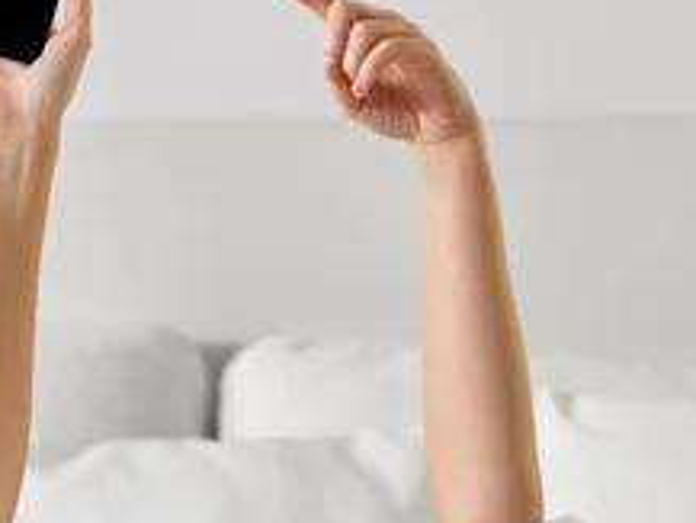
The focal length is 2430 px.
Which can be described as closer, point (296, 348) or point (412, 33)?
point (412, 33)

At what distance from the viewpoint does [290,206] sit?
2.55 metres

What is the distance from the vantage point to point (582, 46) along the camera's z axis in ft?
8.50

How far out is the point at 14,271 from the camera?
196cm

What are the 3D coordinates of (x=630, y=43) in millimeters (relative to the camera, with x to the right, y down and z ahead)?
(296, -229, 2582)

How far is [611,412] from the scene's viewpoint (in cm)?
223

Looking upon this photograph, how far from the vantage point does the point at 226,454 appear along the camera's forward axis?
2.23 meters

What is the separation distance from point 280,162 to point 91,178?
21 cm

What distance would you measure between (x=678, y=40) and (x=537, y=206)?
0.24 metres

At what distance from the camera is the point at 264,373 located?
2.44 m

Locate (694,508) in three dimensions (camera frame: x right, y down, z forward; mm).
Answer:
(301, 215, 2131)

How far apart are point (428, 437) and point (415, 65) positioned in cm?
31

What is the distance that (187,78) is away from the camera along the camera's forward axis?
8.69ft

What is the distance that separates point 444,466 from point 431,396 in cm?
6

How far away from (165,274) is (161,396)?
166mm

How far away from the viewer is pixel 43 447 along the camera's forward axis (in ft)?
7.51

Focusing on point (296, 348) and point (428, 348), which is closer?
point (428, 348)

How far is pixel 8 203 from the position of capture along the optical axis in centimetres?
198

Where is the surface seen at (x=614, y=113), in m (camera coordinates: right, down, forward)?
(0.28, -0.15, 2.58)

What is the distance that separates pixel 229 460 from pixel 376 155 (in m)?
0.45
